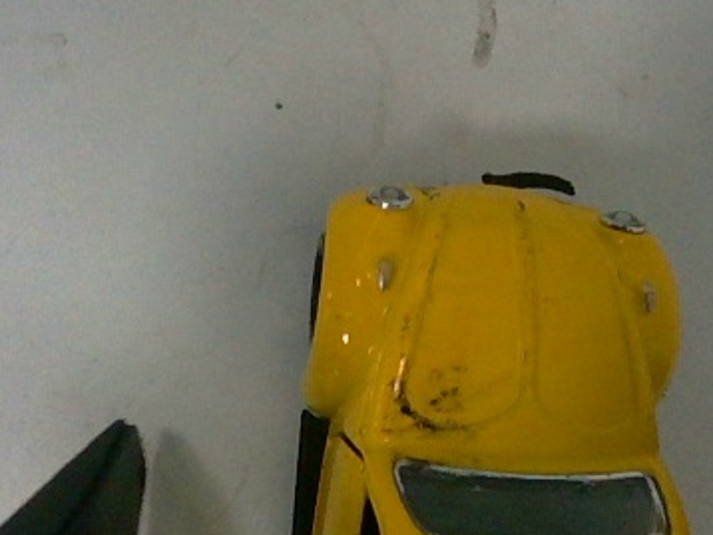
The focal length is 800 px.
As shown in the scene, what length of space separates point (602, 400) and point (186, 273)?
2.29 inches

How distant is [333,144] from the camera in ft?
0.386

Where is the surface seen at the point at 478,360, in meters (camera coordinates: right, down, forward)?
(0.014, 0.010, 0.088)

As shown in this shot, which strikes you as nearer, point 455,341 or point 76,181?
point 455,341

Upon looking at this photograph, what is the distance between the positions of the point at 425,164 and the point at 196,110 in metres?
0.035

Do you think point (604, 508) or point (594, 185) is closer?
point (604, 508)

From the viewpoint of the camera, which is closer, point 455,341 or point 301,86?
point 455,341

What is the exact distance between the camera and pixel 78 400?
109 millimetres

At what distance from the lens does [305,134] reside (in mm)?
117

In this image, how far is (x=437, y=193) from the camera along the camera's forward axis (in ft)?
0.331

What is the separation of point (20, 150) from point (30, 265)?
0.054ft

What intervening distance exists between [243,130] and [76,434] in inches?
1.93

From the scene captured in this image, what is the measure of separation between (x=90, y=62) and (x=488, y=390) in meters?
0.072

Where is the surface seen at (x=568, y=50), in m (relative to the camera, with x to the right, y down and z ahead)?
(0.034, -0.035, 0.126)

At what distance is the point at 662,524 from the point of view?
0.279 feet

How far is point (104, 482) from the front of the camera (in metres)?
0.091

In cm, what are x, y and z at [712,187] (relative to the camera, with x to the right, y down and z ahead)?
(5.8, -1.3, 13.1)

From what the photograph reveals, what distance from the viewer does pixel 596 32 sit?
12.7cm

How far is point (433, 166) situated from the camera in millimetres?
120

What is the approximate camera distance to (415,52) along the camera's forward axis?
0.397ft

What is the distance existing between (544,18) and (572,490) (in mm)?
75
